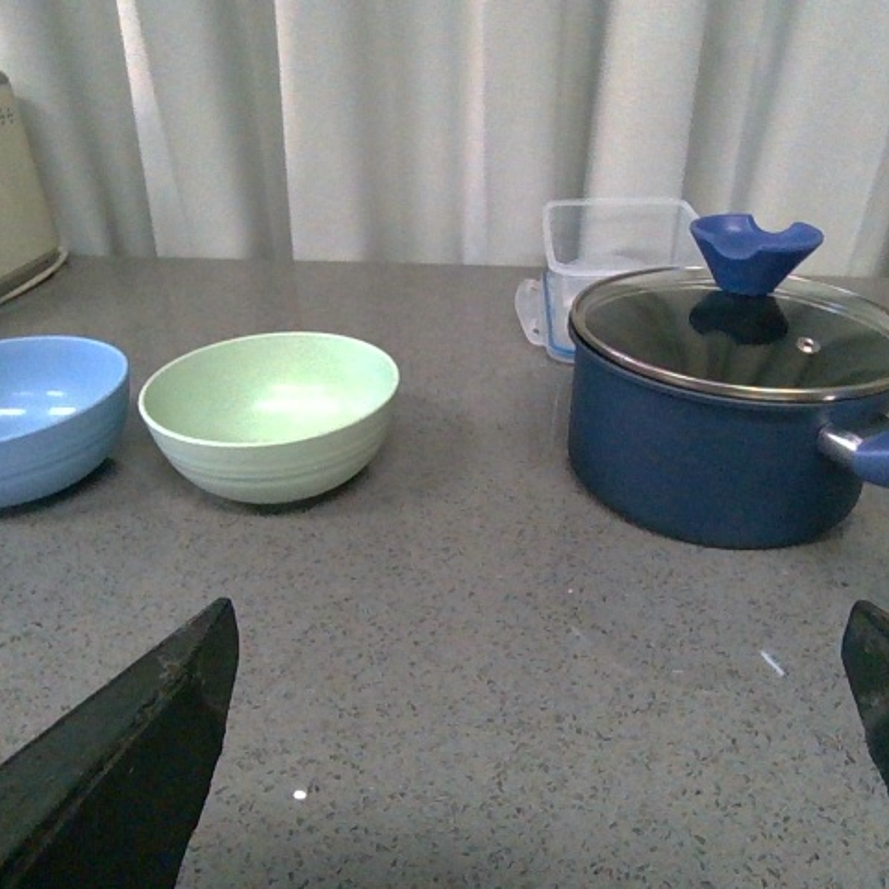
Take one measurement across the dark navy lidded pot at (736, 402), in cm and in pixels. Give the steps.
Real size ~ 14.7 cm
Opposite edges: (813, 228), (813, 538)
Size in pixels = 538 - 228 = 310 px
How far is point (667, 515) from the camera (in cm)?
35.8
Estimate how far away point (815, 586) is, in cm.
33.6
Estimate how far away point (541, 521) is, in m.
0.379
